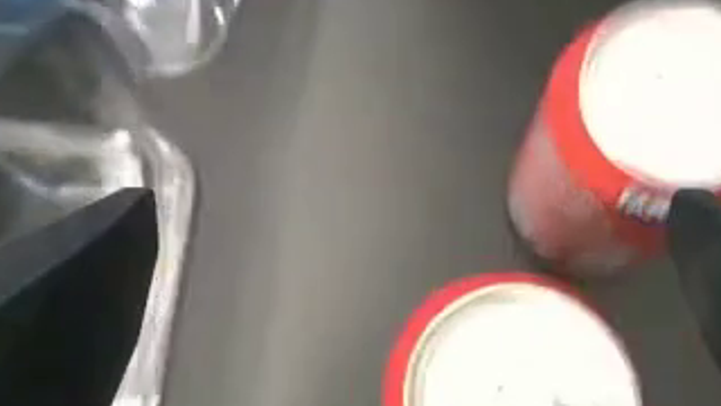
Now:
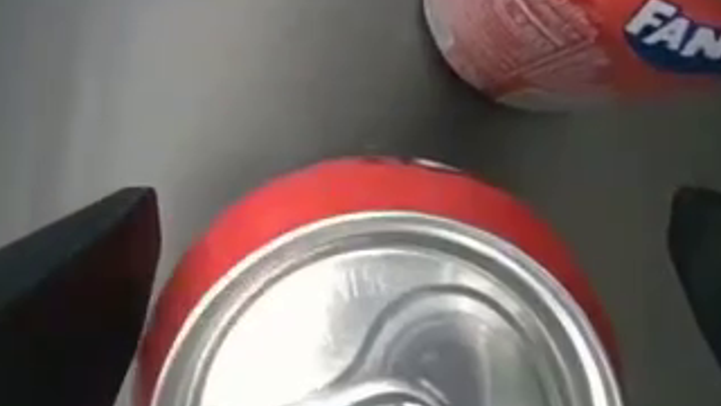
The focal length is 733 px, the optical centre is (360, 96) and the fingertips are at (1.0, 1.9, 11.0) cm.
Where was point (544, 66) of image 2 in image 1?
[585, 235]
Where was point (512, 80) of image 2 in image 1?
[571, 248]
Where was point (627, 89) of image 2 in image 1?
[632, 241]
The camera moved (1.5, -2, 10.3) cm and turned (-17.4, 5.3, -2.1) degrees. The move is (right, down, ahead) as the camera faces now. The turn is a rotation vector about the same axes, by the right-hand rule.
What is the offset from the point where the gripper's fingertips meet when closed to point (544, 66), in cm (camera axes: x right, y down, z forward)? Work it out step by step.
In image 1: (585, 235)
Lens distortion: too large to triangulate
Estimated depth ≈ 13.2 cm
Right of the camera = (x − centre x) × depth / focal length = (544 − 360) × 13.2 / 733 = 3.3 cm
Down from the camera = (y − centre y) × depth / focal length = (66 − 96) × 13.2 / 733 = -0.5 cm
From the fingertips = (right, down, depth) − fingertips = (3.3, -0.5, 13.2) − (1.0, 1.9, 11.0) = (2.3, -2.4, 2.2) cm
Between the fingers? no
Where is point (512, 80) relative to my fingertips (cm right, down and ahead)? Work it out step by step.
In image 1: (571, 248)
Lens distortion: too large to triangulate
Estimated depth ≈ 15.7 cm
Right of the camera = (x − centre x) × depth / focal length = (512 − 360) × 15.7 / 733 = 3.3 cm
Down from the camera = (y − centre y) × depth / focal length = (80 − 96) × 15.7 / 733 = -0.3 cm
From the fingertips = (right, down, depth) − fingertips = (3.3, -0.3, 15.7) − (1.0, 1.9, 11.0) = (2.3, -2.2, 4.7) cm
Between the fingers? no
